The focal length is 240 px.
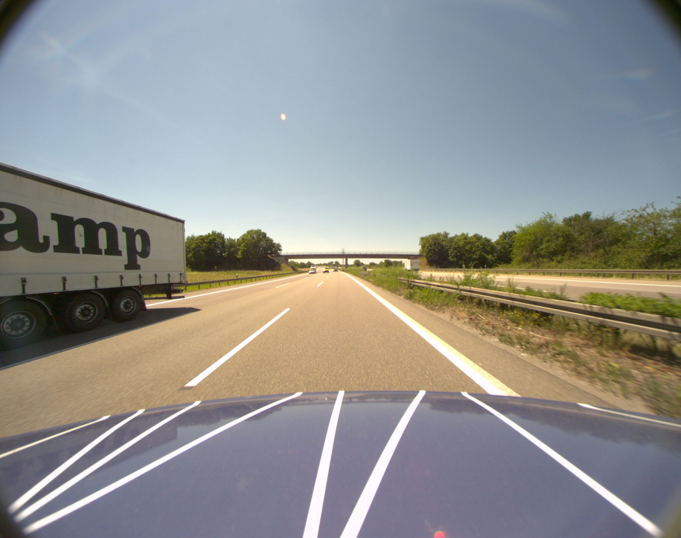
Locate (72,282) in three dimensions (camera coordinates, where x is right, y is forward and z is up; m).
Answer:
(-7.18, 6.37, -0.28)

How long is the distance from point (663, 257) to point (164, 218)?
42.6 m

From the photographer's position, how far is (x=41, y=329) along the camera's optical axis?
569 cm

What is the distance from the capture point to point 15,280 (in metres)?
5.24

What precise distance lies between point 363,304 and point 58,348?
29.9ft

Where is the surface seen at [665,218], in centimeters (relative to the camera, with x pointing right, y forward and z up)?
(3529, 2607, 574)

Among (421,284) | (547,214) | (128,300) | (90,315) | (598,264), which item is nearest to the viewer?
(90,315)

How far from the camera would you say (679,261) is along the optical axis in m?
23.0

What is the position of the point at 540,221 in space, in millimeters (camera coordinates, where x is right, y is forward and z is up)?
(32975, 39791, 8274)

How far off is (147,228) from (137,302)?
9.05ft

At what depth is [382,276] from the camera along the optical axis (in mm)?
23679

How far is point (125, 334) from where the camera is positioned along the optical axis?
22.4 feet

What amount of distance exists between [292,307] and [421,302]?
5430mm

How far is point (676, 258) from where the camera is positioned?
23832 millimetres

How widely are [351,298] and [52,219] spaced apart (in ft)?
34.9

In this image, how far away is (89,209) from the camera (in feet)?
22.6

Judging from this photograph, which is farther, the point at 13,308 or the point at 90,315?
the point at 90,315

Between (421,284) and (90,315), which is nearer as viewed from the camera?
(90,315)

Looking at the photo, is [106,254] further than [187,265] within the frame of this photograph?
No

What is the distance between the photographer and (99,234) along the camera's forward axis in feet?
23.4

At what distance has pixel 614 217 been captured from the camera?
1179 inches

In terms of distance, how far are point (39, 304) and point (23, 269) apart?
1058 mm

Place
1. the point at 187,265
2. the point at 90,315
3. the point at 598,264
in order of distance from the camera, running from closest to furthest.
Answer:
1. the point at 90,315
2. the point at 187,265
3. the point at 598,264
